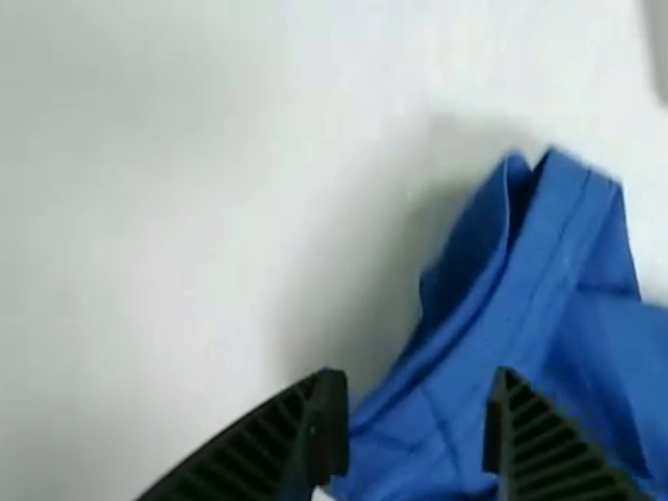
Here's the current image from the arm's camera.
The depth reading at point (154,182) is 25 cm.
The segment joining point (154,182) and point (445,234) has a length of 10 cm.
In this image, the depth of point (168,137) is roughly 25 cm.
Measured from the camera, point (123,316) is 25 cm away.
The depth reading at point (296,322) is 25 cm.
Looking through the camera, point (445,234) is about 24 cm away.
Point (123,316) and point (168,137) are 6 cm apart.
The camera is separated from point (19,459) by 26 cm.
